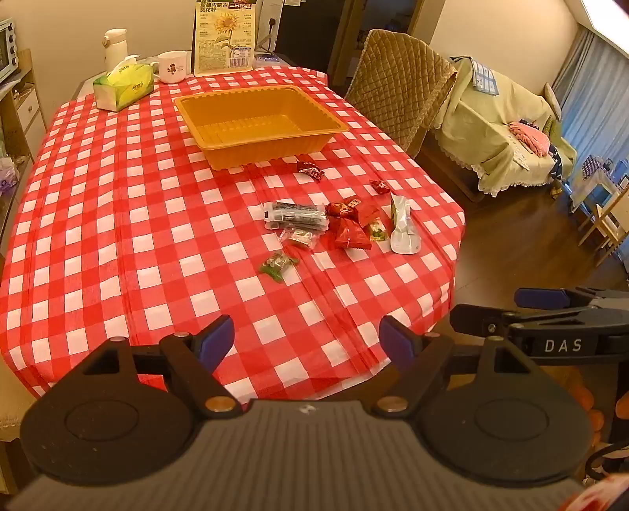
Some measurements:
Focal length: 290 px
Input: Give the pixel coordinates of a silver pouch. Return JSON.
Output: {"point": [405, 232]}
Input: Depth reading at the empty orange tray seen at 334,125? In cm, please. Return JSON.
Output: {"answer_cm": 52.0}
Input: What's the spatial distance between pixel 415,295 and the green candy seen at 277,265? In cm, please. Return JSON.
Output: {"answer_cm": 19.2}
